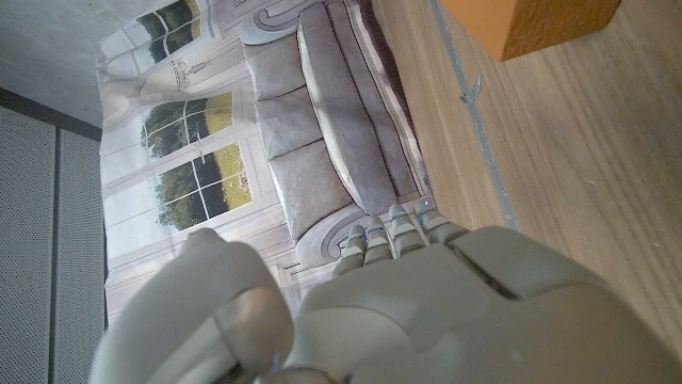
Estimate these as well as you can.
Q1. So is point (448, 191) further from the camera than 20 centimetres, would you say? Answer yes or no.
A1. Yes

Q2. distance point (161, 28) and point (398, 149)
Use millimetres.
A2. Looks like 861 millimetres.

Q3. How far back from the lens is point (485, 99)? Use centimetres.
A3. 24.5 centimetres from the camera.

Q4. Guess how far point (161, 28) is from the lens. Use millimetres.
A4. Roughly 784 millimetres from the viewpoint.

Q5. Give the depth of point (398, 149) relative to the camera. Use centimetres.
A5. 56.7 centimetres.

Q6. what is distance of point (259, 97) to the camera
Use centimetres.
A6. Depth: 68.1 centimetres.

